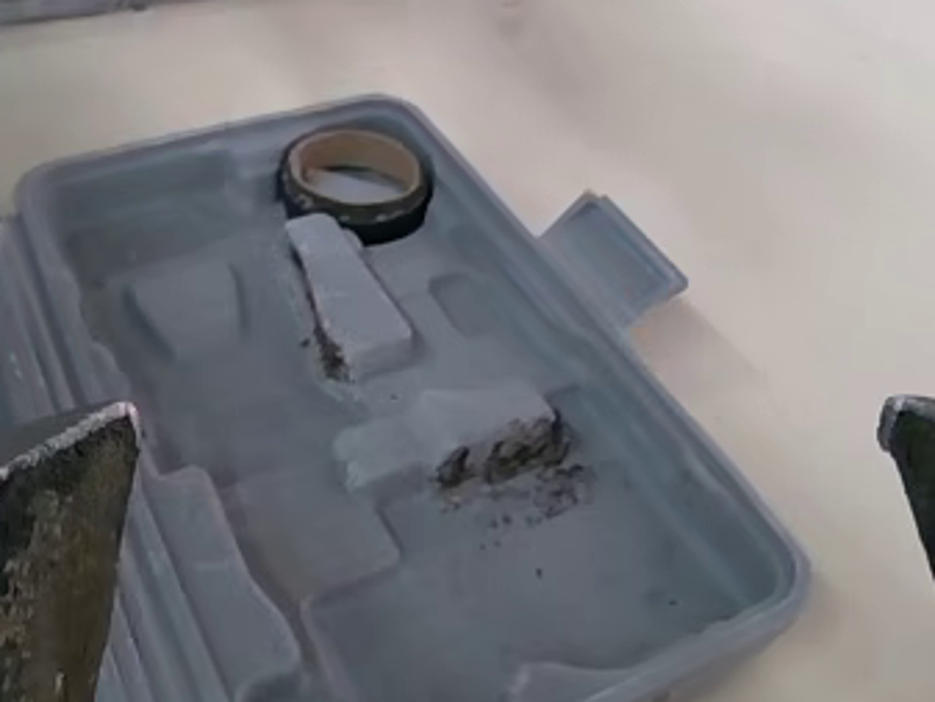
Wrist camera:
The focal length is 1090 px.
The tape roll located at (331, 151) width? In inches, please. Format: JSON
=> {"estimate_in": 1.7}
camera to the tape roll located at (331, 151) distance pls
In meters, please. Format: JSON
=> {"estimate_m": 0.311}
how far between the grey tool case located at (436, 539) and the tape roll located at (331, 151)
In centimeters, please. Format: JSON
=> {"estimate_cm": 13.0}
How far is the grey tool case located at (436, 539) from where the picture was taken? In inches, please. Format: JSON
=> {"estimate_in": 9.1}
